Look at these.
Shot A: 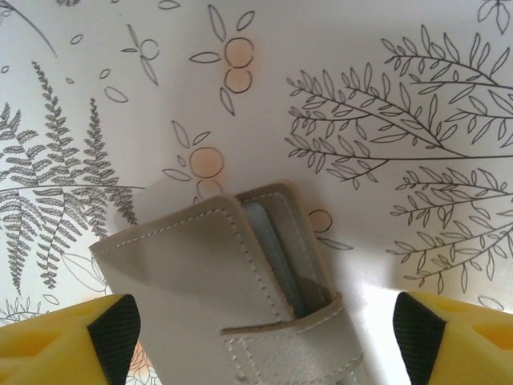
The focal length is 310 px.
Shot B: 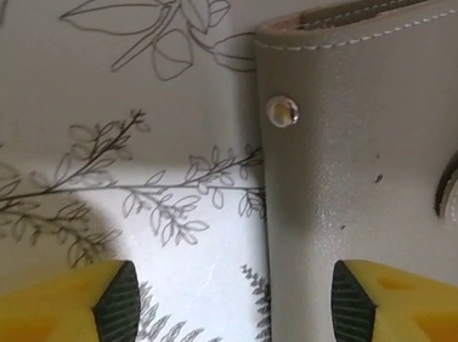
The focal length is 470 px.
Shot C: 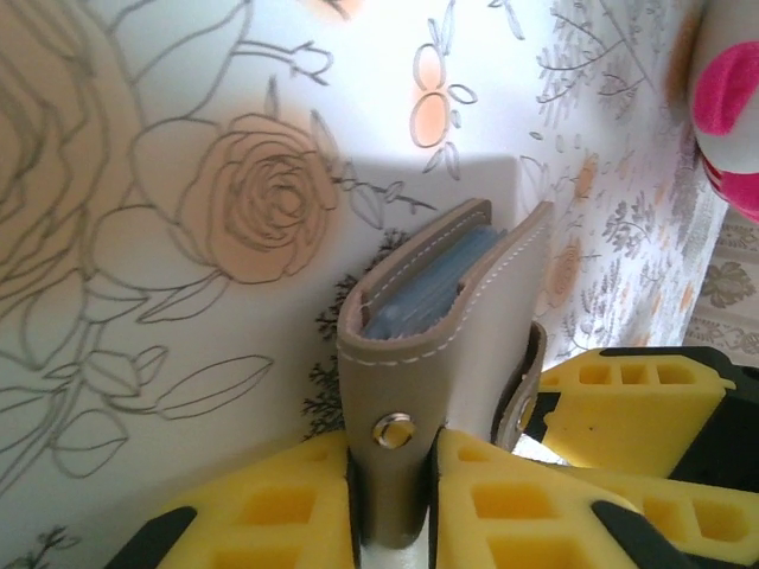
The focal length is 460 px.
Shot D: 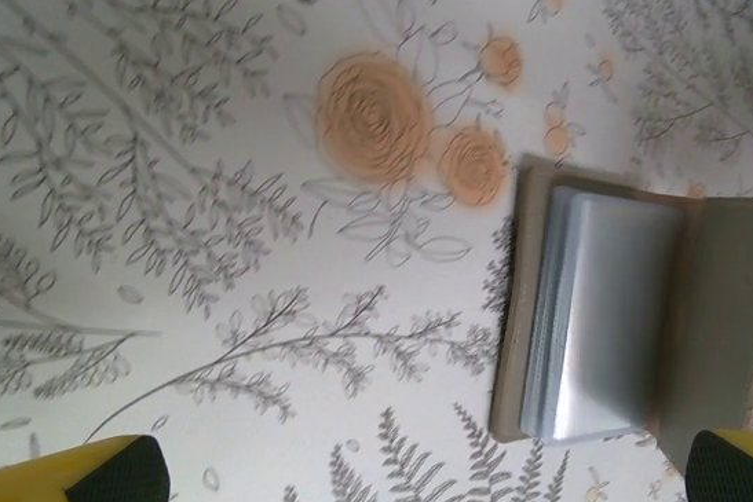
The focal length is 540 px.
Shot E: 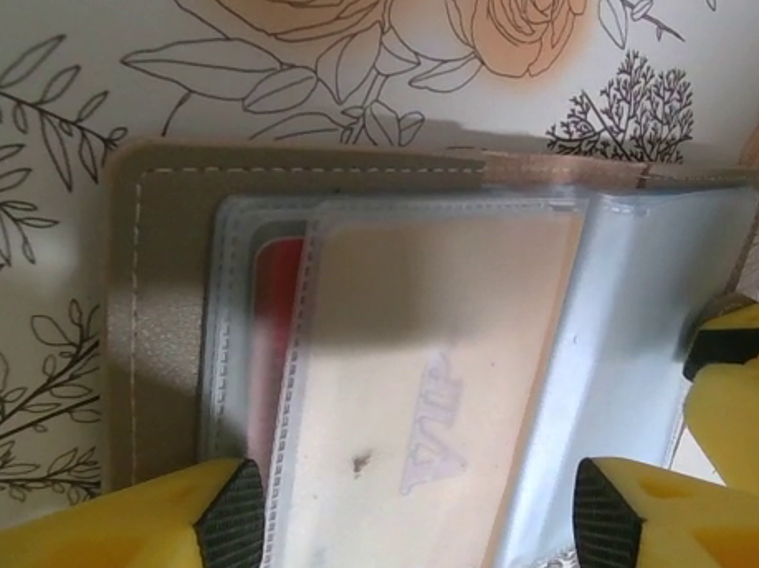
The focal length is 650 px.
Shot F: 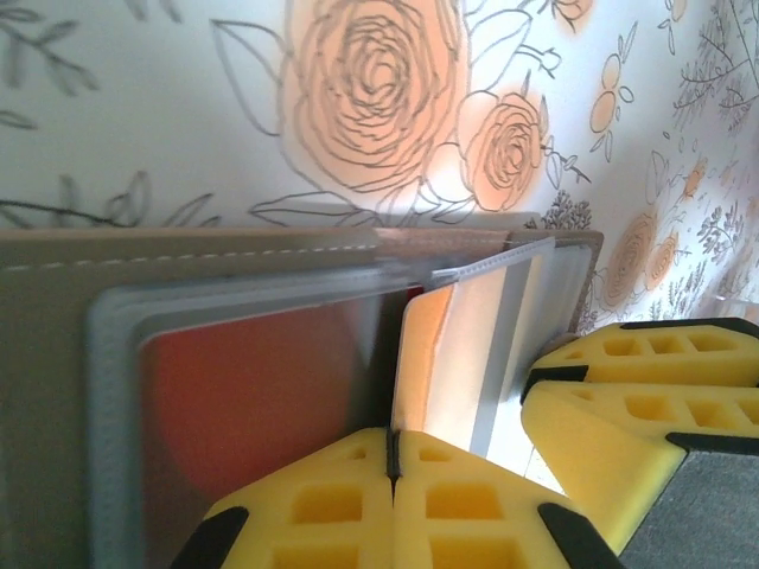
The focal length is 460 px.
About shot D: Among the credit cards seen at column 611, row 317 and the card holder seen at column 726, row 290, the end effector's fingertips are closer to the credit cards.
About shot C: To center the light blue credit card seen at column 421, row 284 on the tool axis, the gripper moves 0.2 inches to the right and 1.3 inches up.
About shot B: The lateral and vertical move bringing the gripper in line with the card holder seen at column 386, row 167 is 1.3 inches to the right and 0.5 inches up.
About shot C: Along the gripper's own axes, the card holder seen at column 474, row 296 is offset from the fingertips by 0.5 inches to the right, 1.4 inches up and 0.0 inches back.
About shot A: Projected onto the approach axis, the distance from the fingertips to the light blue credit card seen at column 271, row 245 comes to 0.3 inches.
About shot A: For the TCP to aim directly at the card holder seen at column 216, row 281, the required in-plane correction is 0.6 inches to the left and 0.3 inches up.
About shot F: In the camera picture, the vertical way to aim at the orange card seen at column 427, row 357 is up.
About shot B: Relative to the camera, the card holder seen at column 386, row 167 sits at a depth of 4.2 inches.
